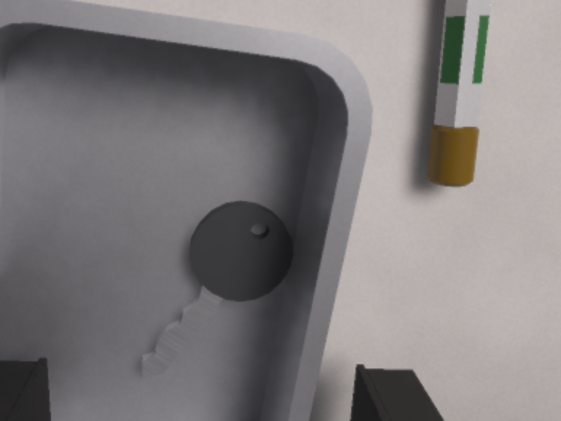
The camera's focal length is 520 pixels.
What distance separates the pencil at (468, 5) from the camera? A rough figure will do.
4 inches.
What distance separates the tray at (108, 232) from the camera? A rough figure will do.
4 inches.
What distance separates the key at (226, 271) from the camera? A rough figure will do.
5 inches.
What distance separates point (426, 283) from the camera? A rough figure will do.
5 inches.
